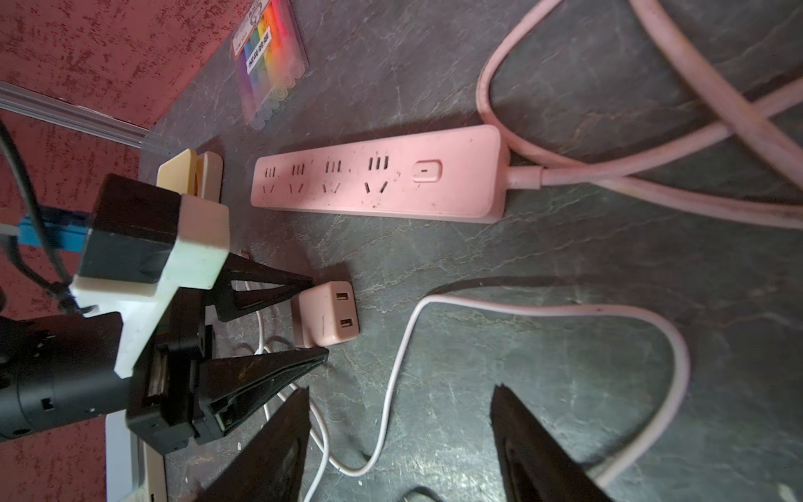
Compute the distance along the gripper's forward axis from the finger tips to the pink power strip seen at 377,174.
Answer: 11.5cm along the approach axis.
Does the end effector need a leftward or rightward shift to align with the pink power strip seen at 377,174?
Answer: Left for the pink power strip seen at 377,174.
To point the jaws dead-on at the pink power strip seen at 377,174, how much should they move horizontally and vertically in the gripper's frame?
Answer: It's 1.4cm to the left and 4.6cm up.
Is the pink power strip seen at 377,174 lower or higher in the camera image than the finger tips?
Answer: The pink power strip seen at 377,174 is higher in the camera image.
